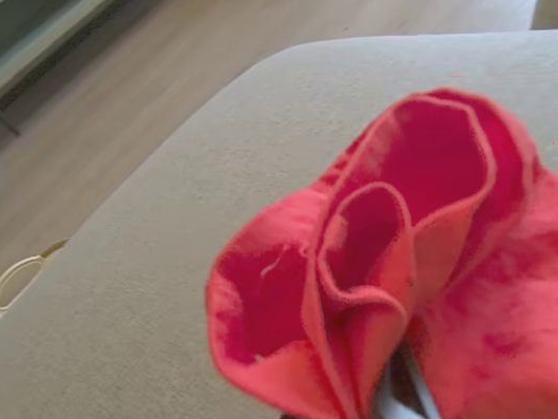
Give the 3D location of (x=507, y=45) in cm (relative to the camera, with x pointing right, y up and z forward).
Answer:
(15.0, 10.7, 34.5)

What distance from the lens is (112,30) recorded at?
7.478 ft

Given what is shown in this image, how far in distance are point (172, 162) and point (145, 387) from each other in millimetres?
224

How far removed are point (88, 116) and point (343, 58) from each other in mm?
1503

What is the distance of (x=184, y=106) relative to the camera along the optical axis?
152.4cm

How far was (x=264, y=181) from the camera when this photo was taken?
0.36 m

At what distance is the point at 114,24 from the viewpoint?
232.4cm

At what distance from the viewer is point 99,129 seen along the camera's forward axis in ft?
5.54

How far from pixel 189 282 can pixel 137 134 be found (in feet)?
4.23

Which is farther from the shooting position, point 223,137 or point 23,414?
point 223,137

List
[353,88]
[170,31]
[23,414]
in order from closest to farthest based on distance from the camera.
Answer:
[23,414]
[353,88]
[170,31]

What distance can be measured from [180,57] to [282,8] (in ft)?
1.16

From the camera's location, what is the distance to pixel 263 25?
63.95 inches

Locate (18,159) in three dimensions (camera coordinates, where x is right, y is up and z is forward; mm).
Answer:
(-827, 148, 1833)

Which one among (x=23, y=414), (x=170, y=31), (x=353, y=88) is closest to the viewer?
(x=23, y=414)

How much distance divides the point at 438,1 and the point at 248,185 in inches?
42.15

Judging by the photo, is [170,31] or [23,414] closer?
[23,414]

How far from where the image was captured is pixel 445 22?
1.17 metres

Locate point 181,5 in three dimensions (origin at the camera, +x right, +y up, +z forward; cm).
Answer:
(-34.1, 72.6, 209.2)

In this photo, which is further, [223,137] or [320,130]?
[223,137]

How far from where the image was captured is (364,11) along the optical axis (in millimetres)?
1385

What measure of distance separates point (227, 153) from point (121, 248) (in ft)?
0.34

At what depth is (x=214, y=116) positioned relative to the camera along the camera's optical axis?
19.18 inches
